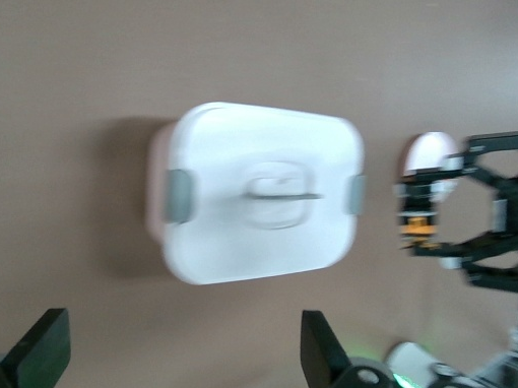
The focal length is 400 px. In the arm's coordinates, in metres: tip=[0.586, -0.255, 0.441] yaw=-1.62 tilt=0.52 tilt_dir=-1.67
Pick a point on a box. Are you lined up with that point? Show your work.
Box: at (257, 189)
Spot straight below the gripper: (43, 199)
Error right in the image ≈ 0.253 m
Error up in the image ≈ 0.009 m
Image right, in the arm's axes = (cos(yaw), sin(yaw)) = (cos(-1.62), sin(-1.62)) = (-0.049, -0.999)
Image up, in the arm's axes = (-sin(yaw), cos(yaw)) = (0.999, -0.049)
Move = error right · image right + error up · image up = 0.253 · (-0.049, -0.999) + 0.009 · (0.999, -0.049) = (-0.003, -0.253) m
Goal = tip + move = (0.586, -0.255) + (-0.003, -0.253) = (0.583, -0.508) m
Distance to move = √((-0.003)² + (-0.253)²) = 0.253 m
Lined up (within 0.02 m)? 0.253 ≥ 0.02, so no
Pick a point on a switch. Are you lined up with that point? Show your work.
Switch: at (417, 224)
Spot straight below the gripper: (43, 199)
Error right in the image ≈ 0.295 m
Error up in the image ≈ -0.009 m
Image right, in the arm's axes = (cos(yaw), sin(yaw)) = (cos(-1.62), sin(-1.62)) = (-0.049, -0.999)
Image up, in the arm's axes = (-sin(yaw), cos(yaw)) = (0.999, -0.049)
Move = error right · image right + error up · image up = 0.295 · (-0.049, -0.999) + (-0.009) · (0.999, -0.049) = (-0.023, -0.294) m
Goal = tip + move = (0.586, -0.255) + (-0.023, -0.294) = (0.563, -0.549) m
Distance to move = √((-0.023)² + (-0.294)²) = 0.295 m
Lined up (within 0.02 m)? 0.295 ≥ 0.02, so no
